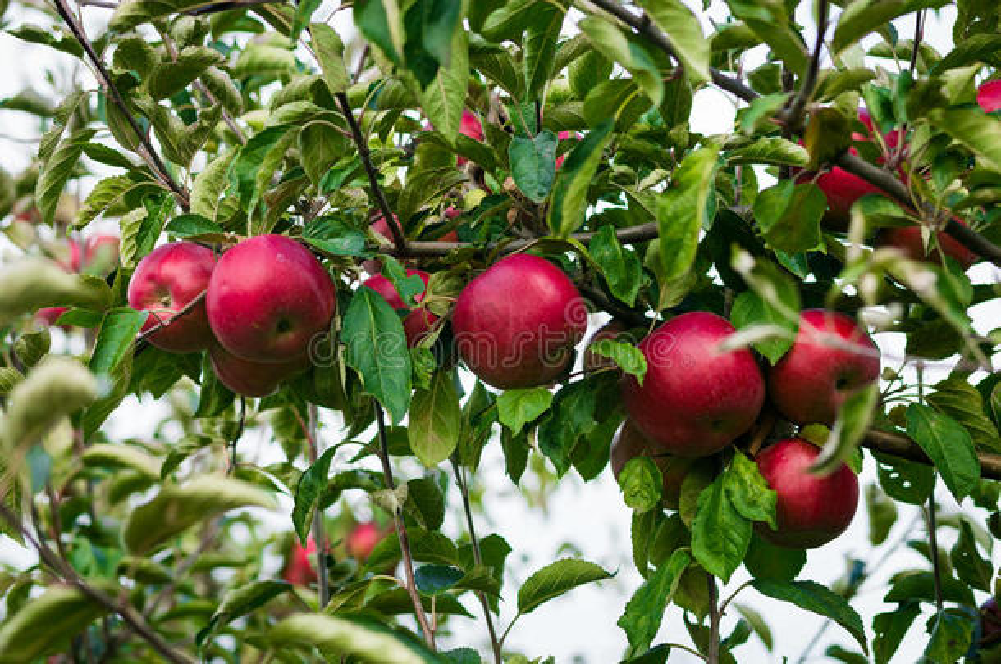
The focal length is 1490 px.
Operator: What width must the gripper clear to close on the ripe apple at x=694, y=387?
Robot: 77 mm.
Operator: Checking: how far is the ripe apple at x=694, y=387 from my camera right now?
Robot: 795 mm.
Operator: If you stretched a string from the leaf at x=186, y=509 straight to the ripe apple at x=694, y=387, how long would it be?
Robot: 292 mm.
